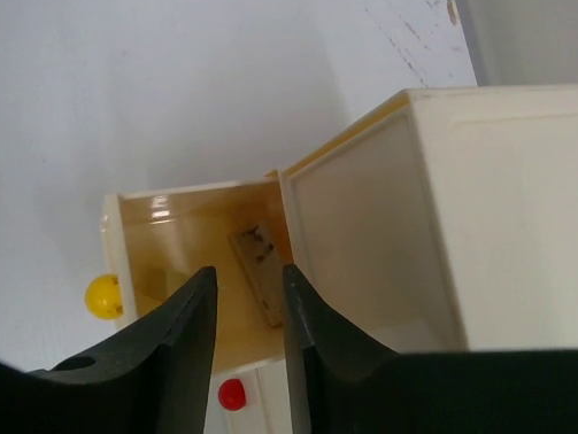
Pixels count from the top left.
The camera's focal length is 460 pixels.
From where this photo was taken, how far away is the red knob near column 231, row 393? Give it in centimeters. Leave out the unit.
27.6
From this vantage point, how far off is the point at column 25, row 137? Give it in centimeters. Leave out the unit.
28.8
What's the z-distance of the point at column 362, row 193 from the camera? Give it in centimeters. Leave out the unit.
13.4
If I'm looking through this camera, how far away is the point at column 17, row 235? Give it in centimeters. Leave out the unit.
27.7
